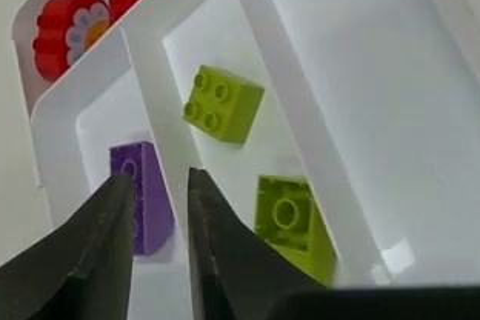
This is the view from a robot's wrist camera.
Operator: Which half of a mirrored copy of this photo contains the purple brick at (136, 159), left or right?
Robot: right
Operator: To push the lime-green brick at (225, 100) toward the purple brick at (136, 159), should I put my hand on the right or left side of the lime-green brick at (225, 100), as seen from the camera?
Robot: right
